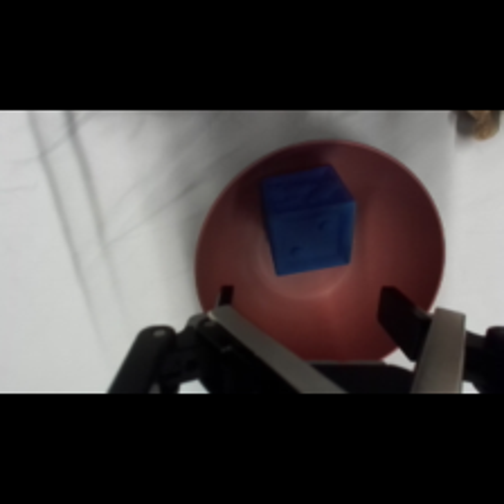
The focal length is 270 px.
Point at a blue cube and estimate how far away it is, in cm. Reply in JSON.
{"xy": [309, 217], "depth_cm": 17.1}
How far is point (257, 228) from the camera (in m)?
0.235
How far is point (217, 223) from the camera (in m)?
0.196
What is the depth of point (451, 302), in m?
0.269
